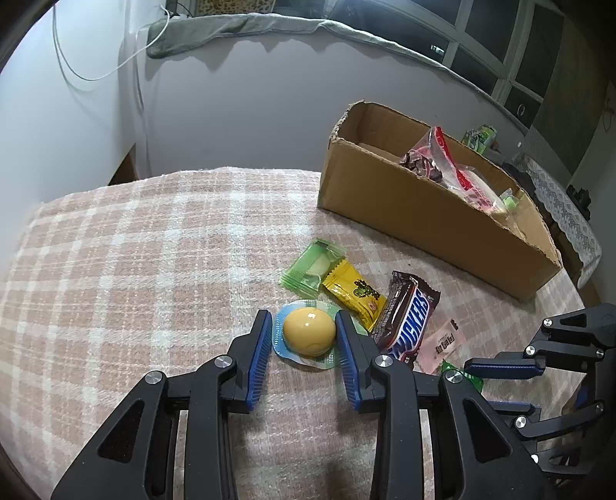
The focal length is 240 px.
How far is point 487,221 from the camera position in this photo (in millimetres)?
131

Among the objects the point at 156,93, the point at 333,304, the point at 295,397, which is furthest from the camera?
the point at 156,93

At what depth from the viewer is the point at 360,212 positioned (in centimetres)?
17.9

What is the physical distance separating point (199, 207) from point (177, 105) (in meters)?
0.485

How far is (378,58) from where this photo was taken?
1.433 feet

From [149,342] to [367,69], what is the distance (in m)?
0.695

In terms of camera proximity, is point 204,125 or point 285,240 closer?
point 285,240

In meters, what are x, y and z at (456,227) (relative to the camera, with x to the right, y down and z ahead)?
(0.113, -0.021, 0.149)

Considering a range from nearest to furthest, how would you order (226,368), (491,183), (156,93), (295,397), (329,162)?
(226,368) → (295,397) → (329,162) → (491,183) → (156,93)

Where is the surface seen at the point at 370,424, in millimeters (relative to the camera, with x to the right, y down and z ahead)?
(36, 89, 99)

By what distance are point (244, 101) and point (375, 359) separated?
607 mm

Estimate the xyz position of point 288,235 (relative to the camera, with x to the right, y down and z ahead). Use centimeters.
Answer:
(-1.1, -1.5, 16.9)

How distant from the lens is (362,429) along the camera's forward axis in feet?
0.319

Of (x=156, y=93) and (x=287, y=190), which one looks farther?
(x=156, y=93)

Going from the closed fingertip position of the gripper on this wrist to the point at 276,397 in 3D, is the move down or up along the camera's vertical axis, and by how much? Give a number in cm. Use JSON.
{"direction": "down", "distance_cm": 3.6}

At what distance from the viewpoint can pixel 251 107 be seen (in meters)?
0.501

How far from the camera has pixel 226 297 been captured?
0.433 feet

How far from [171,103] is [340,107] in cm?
44.4

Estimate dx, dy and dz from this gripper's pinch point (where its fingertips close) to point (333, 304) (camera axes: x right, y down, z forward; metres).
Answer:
(0.018, -0.006, 0.007)

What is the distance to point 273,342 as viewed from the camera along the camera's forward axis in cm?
11.9

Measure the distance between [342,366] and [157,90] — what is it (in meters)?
0.648

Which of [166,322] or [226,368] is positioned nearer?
[226,368]

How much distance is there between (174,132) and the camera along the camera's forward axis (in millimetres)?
492

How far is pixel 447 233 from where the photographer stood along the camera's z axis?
15.7 cm

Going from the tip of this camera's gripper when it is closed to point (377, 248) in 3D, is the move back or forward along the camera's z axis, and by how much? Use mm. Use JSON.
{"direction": "forward", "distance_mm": 46}

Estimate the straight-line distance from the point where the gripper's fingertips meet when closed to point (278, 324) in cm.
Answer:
1.5

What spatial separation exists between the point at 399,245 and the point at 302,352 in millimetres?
120
